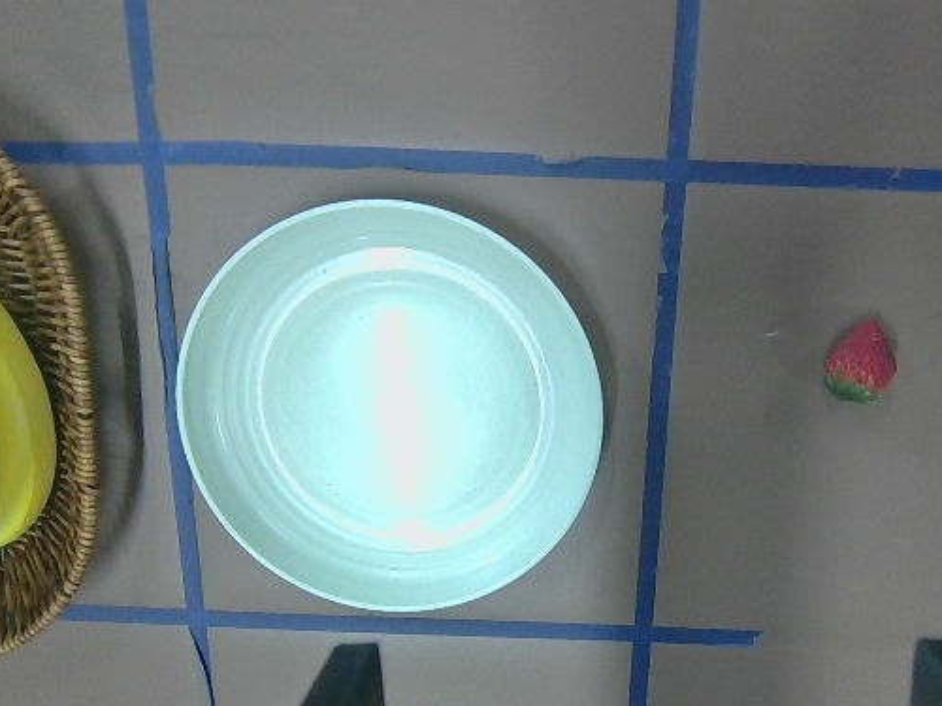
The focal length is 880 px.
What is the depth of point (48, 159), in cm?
39.7
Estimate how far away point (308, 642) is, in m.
0.471
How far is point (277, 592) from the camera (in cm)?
46.2
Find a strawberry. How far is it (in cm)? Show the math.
Pixel: (861, 366)
Edge pixels: (834, 394), (887, 341)
Apparent span = sqrt((887 - 834)^2 + (394 - 341)^2) = 75 px
True span ≈ 3.4 cm
Depth = focal length * true span / apparent span = 880 * 3.4 / 75 = 39.9 cm
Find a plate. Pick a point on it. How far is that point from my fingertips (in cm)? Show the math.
Where the fingertips would meet: at (644, 663), depth ≈ 15.9 cm
Plate: at (389, 385), depth ≈ 42.1 cm
Ahead = object depth - fingertip depth = 42.1 - 15.9 = 26.2 cm
Right of the fingertips ≈ -10.3 cm
Down from the fingertips ≈ -6.9 cm
Total distance = sqrt(ahead^2 + right^2 + down^2) = sqrt(26.2^2 + (-10.3)^2 + (-6.9)^2) = 29.0 cm
